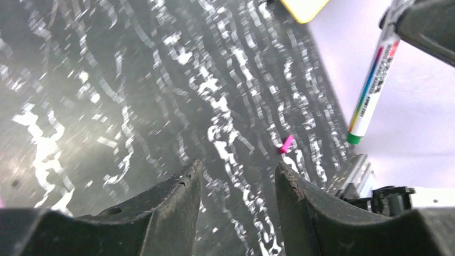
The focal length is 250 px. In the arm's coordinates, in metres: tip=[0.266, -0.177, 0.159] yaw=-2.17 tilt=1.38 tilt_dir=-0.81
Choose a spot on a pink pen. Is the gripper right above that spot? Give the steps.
Pink pen: pixel (288, 142)
Where the gripper would land: (129, 193)
Error right in the image ≈ 0.275 m
Error up in the image ≈ 0.131 m
Image right, in the arm's axes = (cos(yaw), sin(yaw)) = (cos(-2.17), sin(-2.17)) = (-0.564, -0.826)
Image up, in the arm's axes = (-sin(yaw), cos(yaw)) = (0.826, -0.564)
Move = error right × image right + error up × image up = 0.275 × (-0.564, -0.826) + 0.131 × (0.826, -0.564) = (-0.047, -0.301) m
Goal = tip + move = (0.266, -0.177) + (-0.047, -0.301) = (0.219, -0.478) m
Length of the move = √((-0.047)² + (-0.301)²) = 0.305 m
Lined up (within 0.02 m)? 0.305 ≥ 0.02, so no
